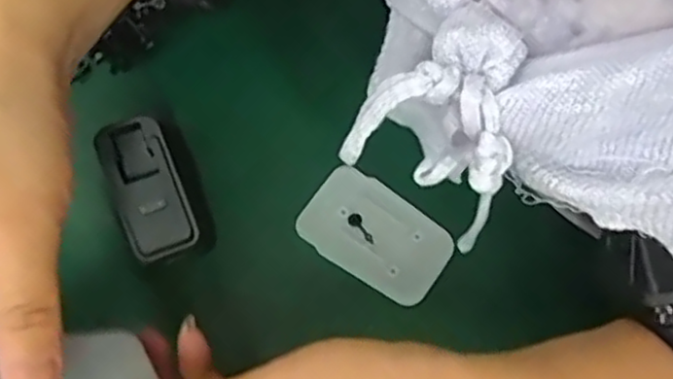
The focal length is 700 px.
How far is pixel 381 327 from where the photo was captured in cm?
32.9

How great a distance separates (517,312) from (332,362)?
12.0 centimetres

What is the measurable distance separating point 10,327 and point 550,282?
8.56 inches

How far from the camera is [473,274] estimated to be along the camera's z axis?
1.082ft

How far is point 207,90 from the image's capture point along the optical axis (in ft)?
1.15

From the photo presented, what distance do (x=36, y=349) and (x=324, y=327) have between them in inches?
5.76

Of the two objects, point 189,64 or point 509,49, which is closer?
point 509,49

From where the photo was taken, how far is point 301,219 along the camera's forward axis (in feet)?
1.11

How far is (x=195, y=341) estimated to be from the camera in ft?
0.88

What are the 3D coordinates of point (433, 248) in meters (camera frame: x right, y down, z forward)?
(0.046, 0.028, 0.338)

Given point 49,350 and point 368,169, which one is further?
point 368,169

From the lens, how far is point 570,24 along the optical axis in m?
0.20

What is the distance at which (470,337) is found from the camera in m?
0.31

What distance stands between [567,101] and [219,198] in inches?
7.73

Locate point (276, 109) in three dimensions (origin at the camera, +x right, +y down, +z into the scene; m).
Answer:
(-0.030, -0.040, 0.352)

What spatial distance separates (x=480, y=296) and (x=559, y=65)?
0.493ft

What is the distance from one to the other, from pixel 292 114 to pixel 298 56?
0.095 ft

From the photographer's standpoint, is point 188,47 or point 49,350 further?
point 188,47

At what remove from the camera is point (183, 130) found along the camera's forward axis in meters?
0.35

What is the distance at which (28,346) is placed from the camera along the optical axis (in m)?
0.21

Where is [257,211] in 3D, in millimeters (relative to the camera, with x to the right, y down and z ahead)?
(-39, 11, 345)
